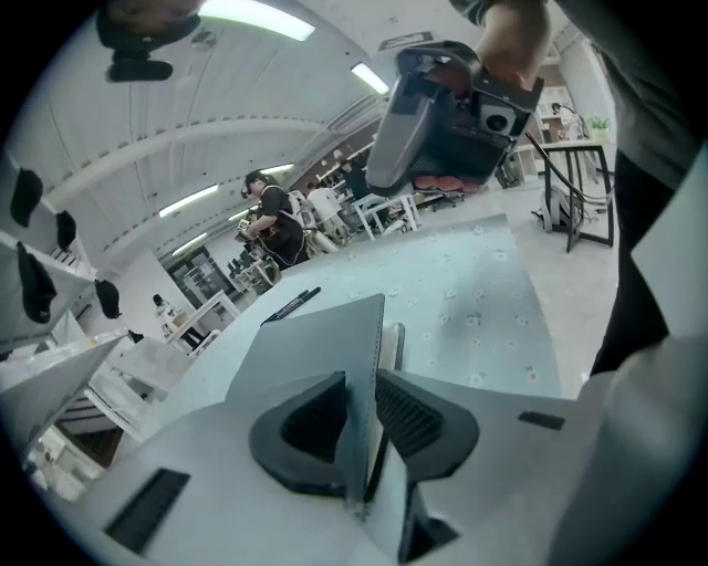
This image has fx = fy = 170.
Can you tell how far pixel (227, 320) is from the camera? No need to be exact. Looks like 11ft.
Of pixel (364, 275) and the white page block near (394, 343), which one is farther from the camera? Pixel (364, 275), I'd say.
Give me the depth of pixel (440, 212). No need to be exact. 9ft.
Depth reading at pixel (269, 147)? No need to be exact. It's roughly 9ft from the lens.
